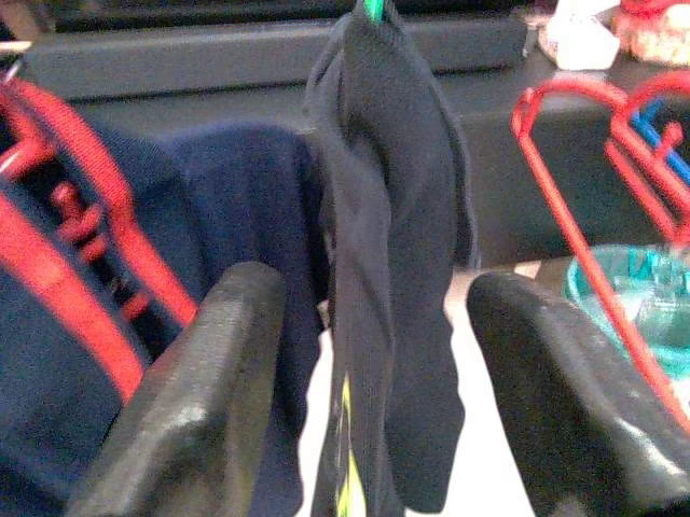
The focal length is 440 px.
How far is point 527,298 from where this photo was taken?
0.08m

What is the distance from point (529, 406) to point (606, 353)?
16 millimetres

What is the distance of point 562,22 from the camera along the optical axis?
0.77 meters

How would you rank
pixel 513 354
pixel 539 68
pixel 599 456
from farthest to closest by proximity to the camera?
1. pixel 539 68
2. pixel 513 354
3. pixel 599 456

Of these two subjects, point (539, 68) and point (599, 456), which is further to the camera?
point (539, 68)

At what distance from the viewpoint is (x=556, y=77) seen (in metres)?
0.70

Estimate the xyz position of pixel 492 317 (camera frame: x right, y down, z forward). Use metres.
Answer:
(0.030, 0.012, 0.091)

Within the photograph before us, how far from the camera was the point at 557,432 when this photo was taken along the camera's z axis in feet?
0.21

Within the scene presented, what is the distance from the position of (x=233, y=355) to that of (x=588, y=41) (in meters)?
0.87

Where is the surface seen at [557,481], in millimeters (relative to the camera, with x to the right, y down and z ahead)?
(31, 33, 64)

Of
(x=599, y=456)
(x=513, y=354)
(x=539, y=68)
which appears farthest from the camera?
(x=539, y=68)

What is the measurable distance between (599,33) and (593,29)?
2.4cm

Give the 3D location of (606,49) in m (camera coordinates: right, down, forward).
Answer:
(0.426, -0.347, 0.715)

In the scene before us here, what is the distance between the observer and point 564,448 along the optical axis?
0.207 feet

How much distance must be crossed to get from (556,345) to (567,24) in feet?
2.94

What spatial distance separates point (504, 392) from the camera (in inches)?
3.30

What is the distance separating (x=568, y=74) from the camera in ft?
2.33

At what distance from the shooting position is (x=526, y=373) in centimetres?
7.4

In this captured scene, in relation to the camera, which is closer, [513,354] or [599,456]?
[599,456]

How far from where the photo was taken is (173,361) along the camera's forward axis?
0.203 feet
